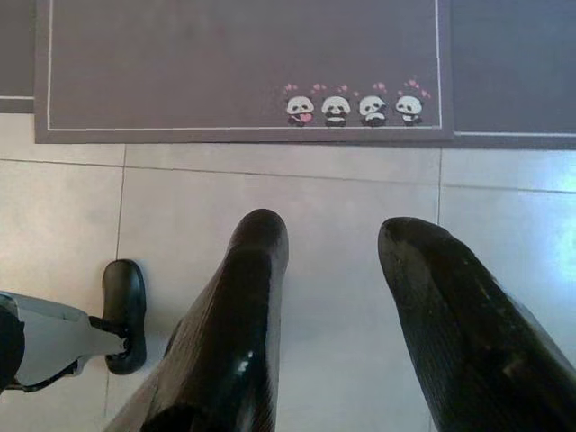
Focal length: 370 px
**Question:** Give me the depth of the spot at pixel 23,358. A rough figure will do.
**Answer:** 36 centimeters

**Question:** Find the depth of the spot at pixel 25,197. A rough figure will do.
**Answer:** 65 centimeters

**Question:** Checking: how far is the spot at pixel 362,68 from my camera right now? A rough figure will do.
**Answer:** 61 centimeters

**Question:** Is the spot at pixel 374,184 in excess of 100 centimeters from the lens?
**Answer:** No

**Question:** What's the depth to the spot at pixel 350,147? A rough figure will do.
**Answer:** 62 centimeters

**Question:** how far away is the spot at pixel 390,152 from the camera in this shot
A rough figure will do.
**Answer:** 62 centimeters

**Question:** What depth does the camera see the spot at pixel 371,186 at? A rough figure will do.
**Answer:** 62 centimeters

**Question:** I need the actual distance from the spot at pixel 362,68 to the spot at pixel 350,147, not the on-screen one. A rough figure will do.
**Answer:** 13 centimeters

